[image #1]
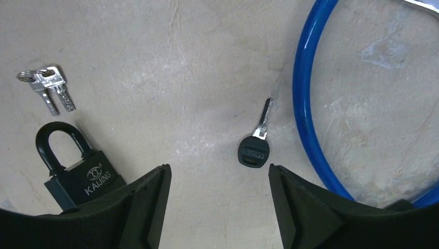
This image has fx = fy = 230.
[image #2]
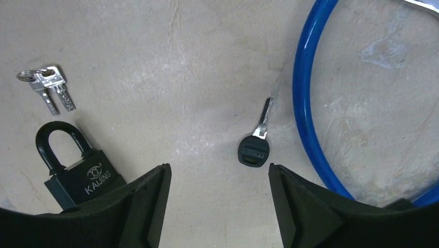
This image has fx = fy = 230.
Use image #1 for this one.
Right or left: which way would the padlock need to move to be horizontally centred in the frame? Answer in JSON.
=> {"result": "right"}
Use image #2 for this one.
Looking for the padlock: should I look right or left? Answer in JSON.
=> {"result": "left"}
